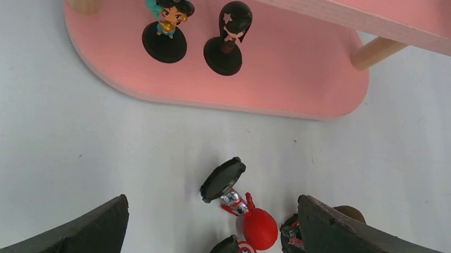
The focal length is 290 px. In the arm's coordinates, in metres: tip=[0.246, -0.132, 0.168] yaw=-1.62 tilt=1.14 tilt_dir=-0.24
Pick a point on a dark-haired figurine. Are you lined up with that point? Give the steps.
Dark-haired figurine: at (171, 6)
Where the gripper would land, going straight down: (152, 218)
Gap right in the image ≈ -0.006 m (measured in the arm's xy plane; from this camera angle, the point appears right of the landing spot)
Gap up in the image ≈ 0.181 m
Image right, in the arm's axes = (cos(yaw), sin(yaw)) = (cos(-1.62), sin(-1.62)) = (-0.049, -0.999)
Image up, in the arm's axes = (-sin(yaw), cos(yaw)) = (0.999, -0.049)
Move = gap right · image right + gap up · image up = -0.006 · (-0.049, -0.999) + 0.181 · (0.999, -0.049) = (0.181, -0.003) m
New position = tip + move = (0.246, -0.132) + (0.181, -0.003) = (0.427, -0.135) m
Distance to move = √(0.181² + (-0.003)²) = 0.181 m
Lined up (within 0.02 m)? 0.181 ≥ 0.02, so no
